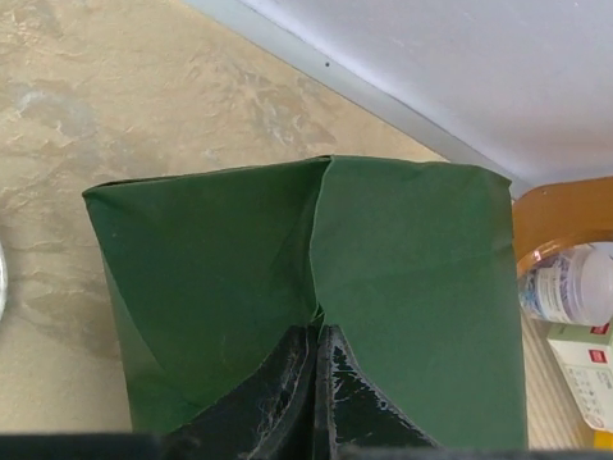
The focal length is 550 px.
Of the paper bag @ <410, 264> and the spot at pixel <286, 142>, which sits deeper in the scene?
spot at pixel <286, 142>
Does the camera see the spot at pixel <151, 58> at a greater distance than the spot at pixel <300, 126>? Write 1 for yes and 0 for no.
0
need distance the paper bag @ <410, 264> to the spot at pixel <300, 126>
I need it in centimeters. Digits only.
17.1
